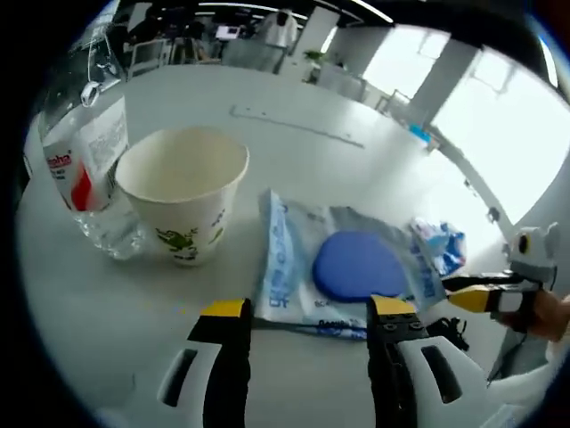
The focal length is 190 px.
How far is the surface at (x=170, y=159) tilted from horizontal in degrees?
75°.
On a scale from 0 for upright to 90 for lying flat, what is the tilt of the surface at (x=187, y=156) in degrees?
17°.
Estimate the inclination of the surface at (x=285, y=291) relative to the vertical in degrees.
66°.
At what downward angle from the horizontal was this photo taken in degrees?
47°.
